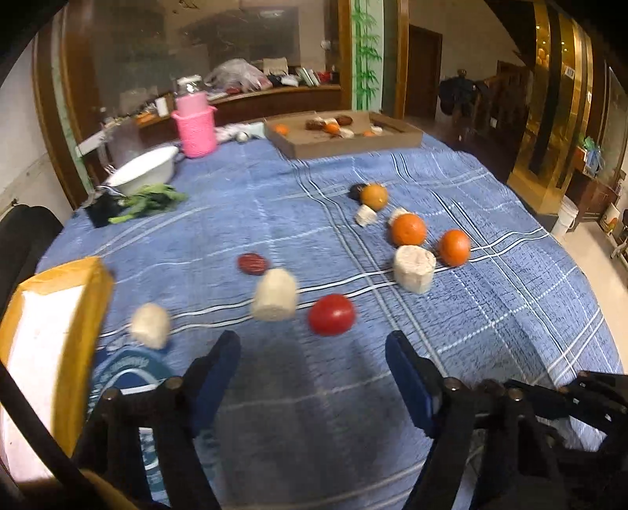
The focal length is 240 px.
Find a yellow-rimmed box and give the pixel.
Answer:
(51, 325)

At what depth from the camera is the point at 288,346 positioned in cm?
16.5

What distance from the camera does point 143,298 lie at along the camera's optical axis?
195 millimetres

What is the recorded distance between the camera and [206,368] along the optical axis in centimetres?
8.1

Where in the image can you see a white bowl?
[143,170]

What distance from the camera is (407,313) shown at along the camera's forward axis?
7.04 inches

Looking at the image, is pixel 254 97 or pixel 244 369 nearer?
pixel 244 369

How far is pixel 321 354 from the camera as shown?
16.1 cm

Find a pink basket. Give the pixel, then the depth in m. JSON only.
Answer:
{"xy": [194, 128], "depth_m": 0.389}

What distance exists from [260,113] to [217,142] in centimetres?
41.3

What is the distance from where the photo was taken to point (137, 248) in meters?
0.24

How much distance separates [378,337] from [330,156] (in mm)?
325

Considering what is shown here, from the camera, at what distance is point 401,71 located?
69.4 centimetres

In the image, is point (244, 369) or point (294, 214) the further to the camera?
point (294, 214)

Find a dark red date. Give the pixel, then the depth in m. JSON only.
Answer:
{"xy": [253, 264], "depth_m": 0.207}

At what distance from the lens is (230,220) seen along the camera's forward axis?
265mm

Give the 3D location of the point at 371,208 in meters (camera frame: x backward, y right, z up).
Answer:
(-0.267, 0.069, 0.071)

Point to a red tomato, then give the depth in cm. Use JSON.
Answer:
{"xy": [332, 314], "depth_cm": 15.9}

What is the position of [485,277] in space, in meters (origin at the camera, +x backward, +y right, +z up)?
(-0.198, 0.176, -0.007)

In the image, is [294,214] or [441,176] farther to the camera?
[441,176]

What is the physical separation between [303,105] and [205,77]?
45.9 centimetres

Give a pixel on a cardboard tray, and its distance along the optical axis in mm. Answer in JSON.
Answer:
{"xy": [345, 142], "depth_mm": 376}

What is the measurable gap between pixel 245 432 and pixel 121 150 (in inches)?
22.16
